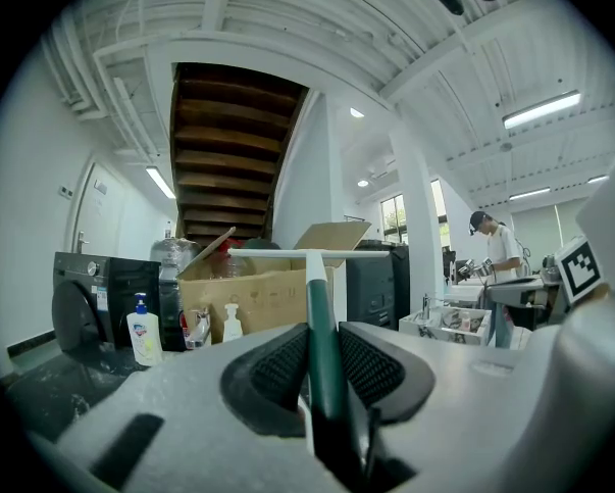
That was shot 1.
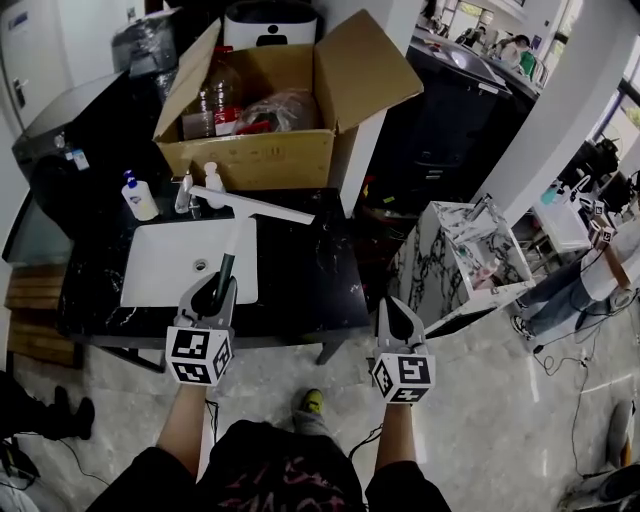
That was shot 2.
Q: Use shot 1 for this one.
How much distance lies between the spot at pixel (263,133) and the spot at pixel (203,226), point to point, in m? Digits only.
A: 1.53
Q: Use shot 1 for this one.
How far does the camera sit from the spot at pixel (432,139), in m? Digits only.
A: 1.55
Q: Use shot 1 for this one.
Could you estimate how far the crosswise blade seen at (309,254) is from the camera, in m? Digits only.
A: 0.16
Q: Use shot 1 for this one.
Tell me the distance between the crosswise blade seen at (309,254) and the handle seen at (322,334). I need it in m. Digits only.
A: 0.09
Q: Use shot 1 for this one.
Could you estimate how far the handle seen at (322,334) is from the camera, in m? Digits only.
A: 0.10
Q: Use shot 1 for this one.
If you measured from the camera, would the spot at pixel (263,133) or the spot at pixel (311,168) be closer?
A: spot at pixel (311,168)
